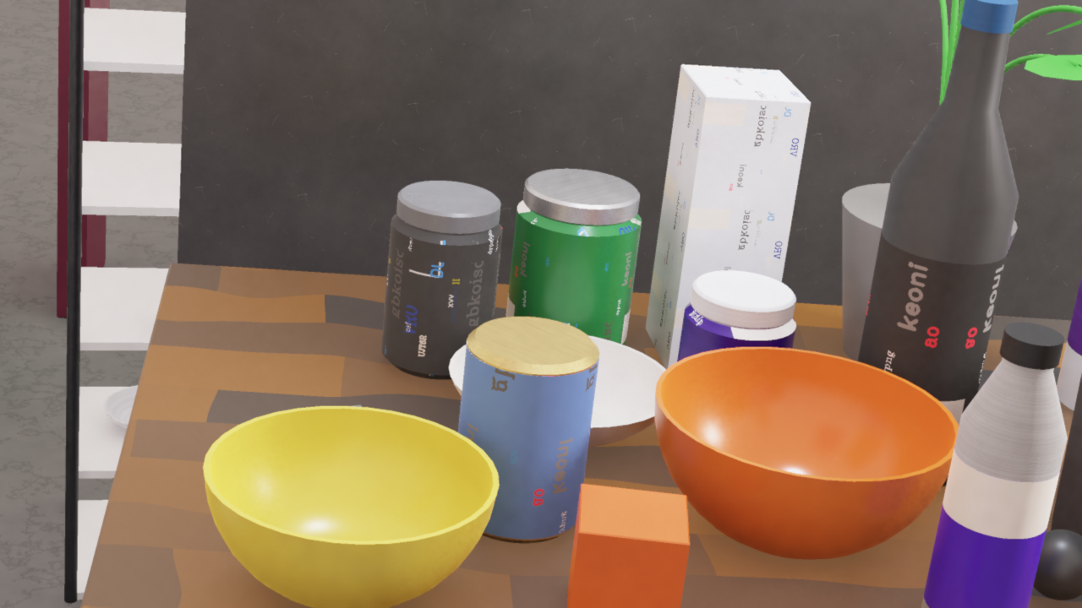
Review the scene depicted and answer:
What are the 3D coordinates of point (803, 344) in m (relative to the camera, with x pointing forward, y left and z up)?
(1.363, -0.190, -0.030)

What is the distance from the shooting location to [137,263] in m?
3.524

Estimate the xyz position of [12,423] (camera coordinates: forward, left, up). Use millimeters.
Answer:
(2876, 809, -183)

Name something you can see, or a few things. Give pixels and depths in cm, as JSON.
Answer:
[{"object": "jar", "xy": [576, 252], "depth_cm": 124.2}, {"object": "box", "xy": [724, 187], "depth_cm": 124.4}]

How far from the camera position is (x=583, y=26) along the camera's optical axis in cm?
154.7

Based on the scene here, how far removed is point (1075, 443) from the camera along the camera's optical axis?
1.090 metres

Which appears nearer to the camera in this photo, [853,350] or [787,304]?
[787,304]

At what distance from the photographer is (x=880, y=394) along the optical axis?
113.9 centimetres

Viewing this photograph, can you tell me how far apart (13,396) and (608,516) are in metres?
2.176

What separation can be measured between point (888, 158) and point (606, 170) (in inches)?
9.58

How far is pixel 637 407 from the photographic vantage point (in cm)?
120.7

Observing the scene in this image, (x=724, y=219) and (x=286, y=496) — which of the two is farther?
(x=724, y=219)

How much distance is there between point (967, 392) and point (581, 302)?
262 mm

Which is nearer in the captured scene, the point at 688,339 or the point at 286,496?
the point at 286,496

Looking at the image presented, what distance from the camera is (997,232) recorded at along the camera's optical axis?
1110 mm

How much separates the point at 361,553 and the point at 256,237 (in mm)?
725

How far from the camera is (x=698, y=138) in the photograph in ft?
4.043

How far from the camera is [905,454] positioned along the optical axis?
111.8 cm
